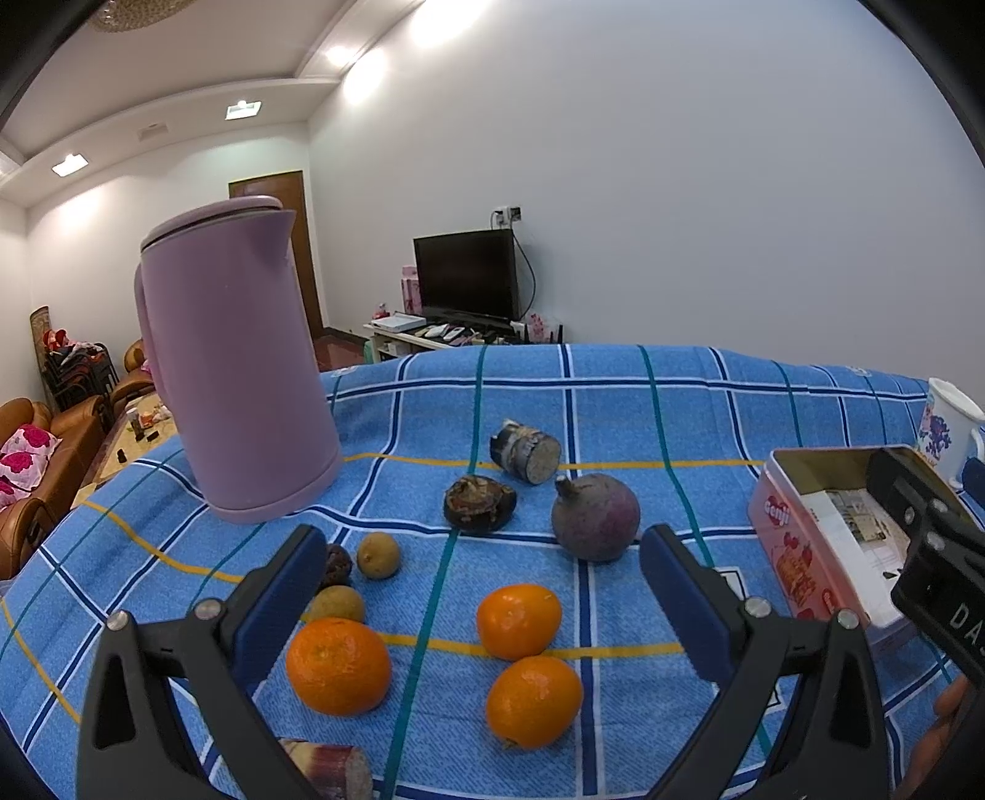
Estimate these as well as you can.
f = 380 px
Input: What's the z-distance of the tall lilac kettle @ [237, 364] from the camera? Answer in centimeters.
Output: 21.0 centimeters or so.
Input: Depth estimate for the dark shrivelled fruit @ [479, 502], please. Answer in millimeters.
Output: Close to 224 millimeters.
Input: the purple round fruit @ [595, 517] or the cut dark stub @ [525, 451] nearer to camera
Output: The purple round fruit is closest.
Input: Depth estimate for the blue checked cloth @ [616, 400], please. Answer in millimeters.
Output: Close to 312 millimeters.
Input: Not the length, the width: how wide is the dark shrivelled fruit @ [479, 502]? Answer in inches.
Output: Around 1.7 inches, I'd say.
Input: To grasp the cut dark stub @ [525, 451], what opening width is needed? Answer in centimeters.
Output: 3.8 centimeters wide.
